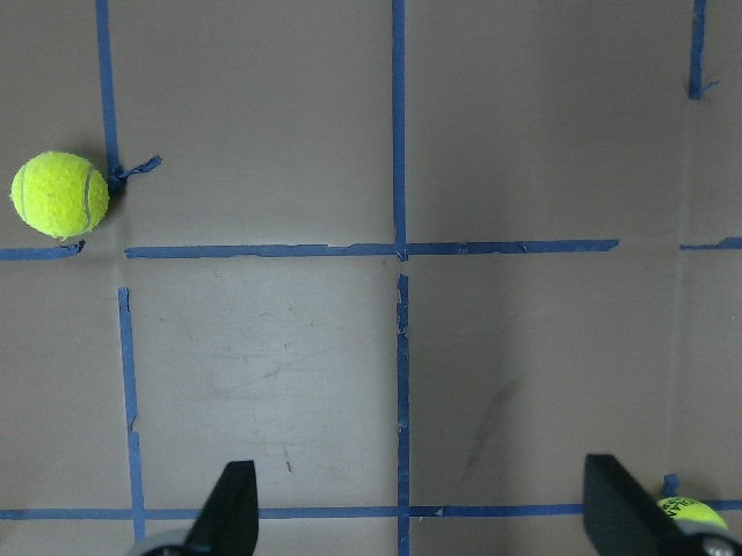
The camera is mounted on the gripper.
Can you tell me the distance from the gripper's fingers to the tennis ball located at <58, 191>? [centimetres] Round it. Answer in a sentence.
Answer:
The tennis ball located at <58, 191> sits 36 cm from the gripper's fingertips.
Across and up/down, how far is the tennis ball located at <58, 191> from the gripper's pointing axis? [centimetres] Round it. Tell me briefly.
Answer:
Move 25 cm to the left and 10 cm up.
